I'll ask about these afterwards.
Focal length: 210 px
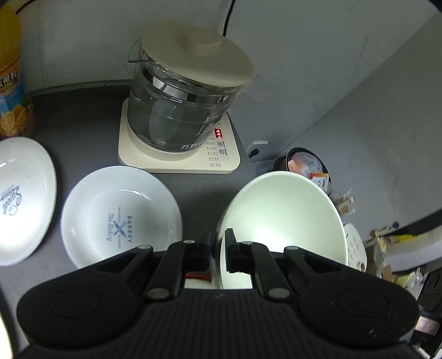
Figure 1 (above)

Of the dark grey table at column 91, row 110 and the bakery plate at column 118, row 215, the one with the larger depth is the dark grey table.
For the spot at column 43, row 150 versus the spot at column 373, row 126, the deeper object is the spot at column 373, row 126.
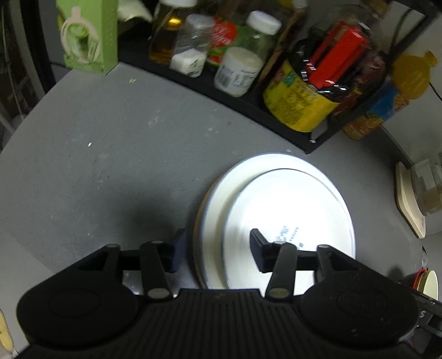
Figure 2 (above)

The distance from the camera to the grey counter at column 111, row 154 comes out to 0.21 meters.
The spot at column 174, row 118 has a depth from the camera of 0.25 meters.
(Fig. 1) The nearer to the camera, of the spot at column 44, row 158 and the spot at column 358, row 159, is the spot at column 44, row 158.
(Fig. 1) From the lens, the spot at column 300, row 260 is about 0.08 meters away.
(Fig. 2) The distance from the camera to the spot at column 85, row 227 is 0.18 meters.
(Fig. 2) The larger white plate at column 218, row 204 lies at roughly 0.18 meters from the camera.
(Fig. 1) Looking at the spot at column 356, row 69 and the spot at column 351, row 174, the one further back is the spot at column 351, row 174.
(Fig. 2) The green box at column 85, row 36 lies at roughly 0.18 meters from the camera.
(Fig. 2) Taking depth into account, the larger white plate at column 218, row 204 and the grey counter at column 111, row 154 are 0.14 meters apart.
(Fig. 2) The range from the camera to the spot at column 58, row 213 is 0.17 meters.
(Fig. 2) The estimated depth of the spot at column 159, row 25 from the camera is 0.21 meters.
